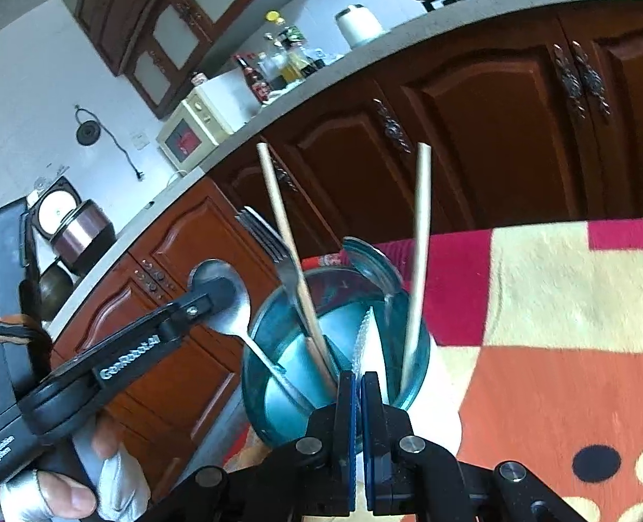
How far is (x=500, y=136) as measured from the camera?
0.53m

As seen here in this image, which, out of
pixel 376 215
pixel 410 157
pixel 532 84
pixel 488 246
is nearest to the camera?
pixel 488 246

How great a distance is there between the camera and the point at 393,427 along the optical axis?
0.08 m

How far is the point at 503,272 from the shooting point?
251 mm

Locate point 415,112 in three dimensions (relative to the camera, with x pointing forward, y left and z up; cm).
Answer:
(60.6, -18.9, 32.0)

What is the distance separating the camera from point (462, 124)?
0.56 meters

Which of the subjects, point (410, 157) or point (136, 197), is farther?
point (136, 197)

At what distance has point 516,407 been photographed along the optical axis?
187 mm

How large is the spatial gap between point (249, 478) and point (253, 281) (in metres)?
1.25

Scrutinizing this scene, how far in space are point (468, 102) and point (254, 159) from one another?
2.158ft

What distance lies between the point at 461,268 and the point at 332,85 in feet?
1.84

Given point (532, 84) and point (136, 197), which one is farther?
point (136, 197)

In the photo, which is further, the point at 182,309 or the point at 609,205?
the point at 609,205

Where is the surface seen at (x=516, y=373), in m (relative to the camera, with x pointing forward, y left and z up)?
(0.208, -0.154, -0.086)

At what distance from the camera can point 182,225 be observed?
1.09 m

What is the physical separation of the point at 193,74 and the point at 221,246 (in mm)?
828

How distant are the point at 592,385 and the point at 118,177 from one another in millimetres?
1810

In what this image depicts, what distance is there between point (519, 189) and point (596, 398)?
21.99 inches

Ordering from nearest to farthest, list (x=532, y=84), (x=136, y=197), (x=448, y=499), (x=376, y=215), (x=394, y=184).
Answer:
1. (x=448, y=499)
2. (x=532, y=84)
3. (x=394, y=184)
4. (x=376, y=215)
5. (x=136, y=197)

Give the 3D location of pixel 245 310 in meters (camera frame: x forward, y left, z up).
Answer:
(0.205, 0.050, -0.032)

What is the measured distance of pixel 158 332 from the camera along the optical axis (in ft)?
0.41

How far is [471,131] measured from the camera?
566 millimetres

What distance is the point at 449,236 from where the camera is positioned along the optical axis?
0.993 feet
